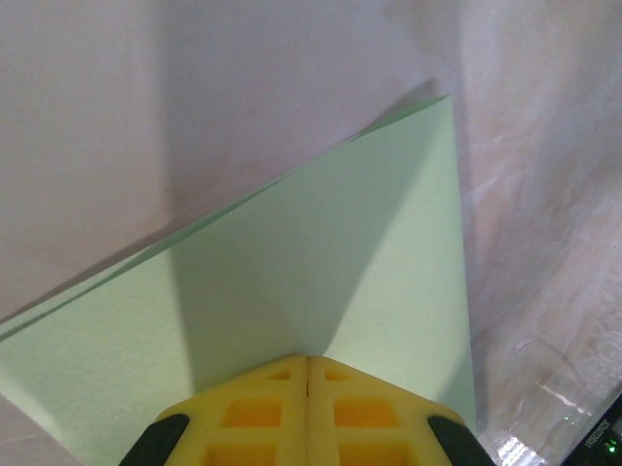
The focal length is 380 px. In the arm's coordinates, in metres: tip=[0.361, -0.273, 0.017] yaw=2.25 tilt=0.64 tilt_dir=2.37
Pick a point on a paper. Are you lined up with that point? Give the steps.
Paper: pixel (337, 264)
Where the gripper would land if it went straight down: (304, 372)
Error right in the picture ≈ 0.007 m
Error up in the picture ≈ 0.029 m
Picture right, in the arm's axes = (cos(yaw), sin(yaw)) = (cos(2.25), sin(2.25)) = (-0.628, 0.778)
Picture up, in the arm's axes = (-sin(yaw), cos(yaw)) = (-0.778, -0.628)
Move = error right × picture right + error up × picture up = 0.007 × (-0.628, 0.778) + 0.029 × (-0.778, -0.628) = (-0.027, -0.013) m
Goal = tip + move = (0.361, -0.273) + (-0.027, -0.013) = (0.334, -0.286) m
Length of the move = √((-0.027)² + (-0.013)²) = 0.030 m
Lined up (within 0.02 m)? 0.030 ≥ 0.02, so no
